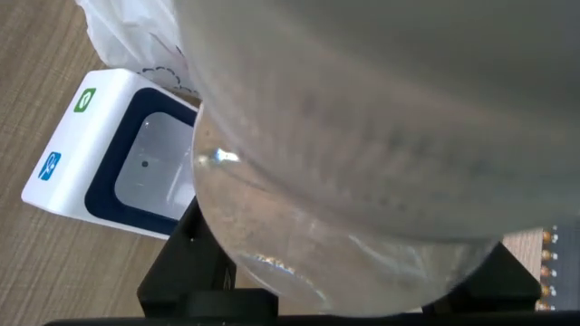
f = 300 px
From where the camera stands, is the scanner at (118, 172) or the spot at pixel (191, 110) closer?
The scanner at (118, 172)

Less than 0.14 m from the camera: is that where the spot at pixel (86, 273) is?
No

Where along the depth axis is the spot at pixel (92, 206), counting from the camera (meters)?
Roughly 0.199 m

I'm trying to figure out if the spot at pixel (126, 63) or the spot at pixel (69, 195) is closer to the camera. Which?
The spot at pixel (69, 195)

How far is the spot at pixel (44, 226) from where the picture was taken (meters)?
Roughly 0.208 m

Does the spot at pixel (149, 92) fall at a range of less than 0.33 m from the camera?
Yes

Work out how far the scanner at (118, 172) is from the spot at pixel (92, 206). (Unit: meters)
Roughly 0.028 m

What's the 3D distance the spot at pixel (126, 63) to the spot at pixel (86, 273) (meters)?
Roughly 0.169 m

